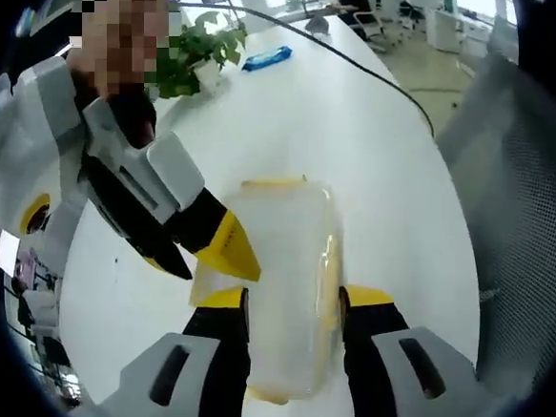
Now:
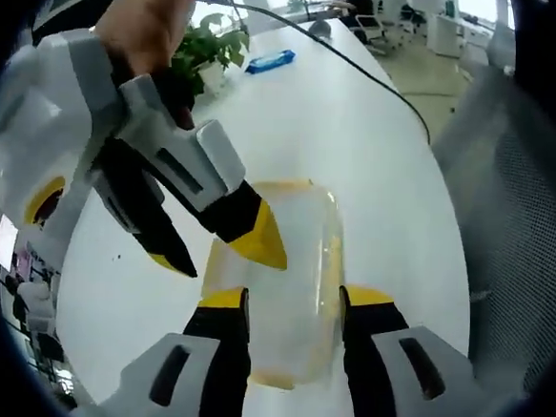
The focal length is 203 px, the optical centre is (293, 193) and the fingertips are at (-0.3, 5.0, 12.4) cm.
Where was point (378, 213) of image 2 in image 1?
[379, 210]
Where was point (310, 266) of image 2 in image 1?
[306, 266]
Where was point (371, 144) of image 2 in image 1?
[371, 139]
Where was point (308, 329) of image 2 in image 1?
[307, 334]
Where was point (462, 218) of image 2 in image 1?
[469, 216]
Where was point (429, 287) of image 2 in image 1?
[436, 288]
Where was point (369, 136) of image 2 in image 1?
[369, 132]
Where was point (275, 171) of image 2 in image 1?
[267, 169]
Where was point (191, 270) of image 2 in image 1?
[185, 272]
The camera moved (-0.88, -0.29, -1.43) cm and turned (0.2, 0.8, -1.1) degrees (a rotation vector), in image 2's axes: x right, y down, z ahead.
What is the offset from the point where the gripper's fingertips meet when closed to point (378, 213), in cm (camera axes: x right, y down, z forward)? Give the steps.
In image 1: (379, 210)
Lens distortion: small
Without the rotation = (379, 210) rotated by (-0.2, -0.8, 1.1) degrees = (375, 212)
Shift in x = 375 - 378 = -3 px, too small to triangulate
Estimated depth ~ 23.3 cm
Right of the camera ~ 10.5 cm
Down from the camera ~ 2.4 cm
From the fingertips = (right, down, depth) - fingertips = (10.5, 2.4, 23.3) - (-0.3, 5.0, 12.4) = (10.8, -2.6, 10.9) cm
Between the fingers? no
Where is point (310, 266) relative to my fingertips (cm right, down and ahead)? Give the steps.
In image 1: (306, 266)
Lens distortion: small
Without the rotation = (306, 266) rotated by (-0.2, -0.8, 1.1) degrees = (302, 267)
Shift in x = 302 - 310 = -8 px, too small to triangulate
Estimated depth ~ 21.8 cm
Right of the camera ~ 2.0 cm
Down from the camera ~ 8.2 cm
From the fingertips = (right, down, depth) - fingertips = (2.0, 8.2, 21.8) - (-0.3, 5.0, 12.4) = (2.3, 3.2, 9.4) cm
Between the fingers? no
